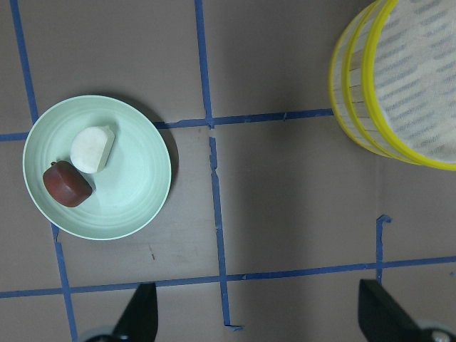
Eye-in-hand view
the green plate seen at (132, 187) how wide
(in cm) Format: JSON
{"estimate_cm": 19.7}

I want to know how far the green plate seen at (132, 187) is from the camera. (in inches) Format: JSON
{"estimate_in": 18.8}

